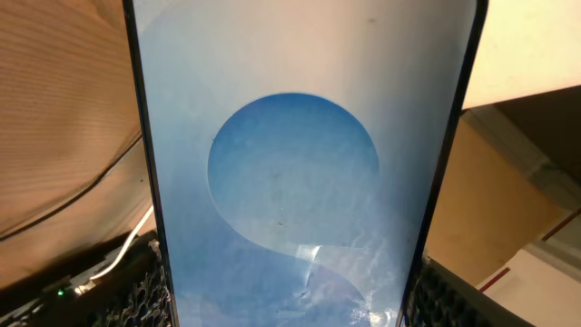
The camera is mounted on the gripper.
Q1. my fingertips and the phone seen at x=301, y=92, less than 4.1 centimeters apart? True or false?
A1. False

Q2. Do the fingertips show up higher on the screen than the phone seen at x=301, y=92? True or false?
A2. False

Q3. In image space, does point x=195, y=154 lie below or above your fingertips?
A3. Above

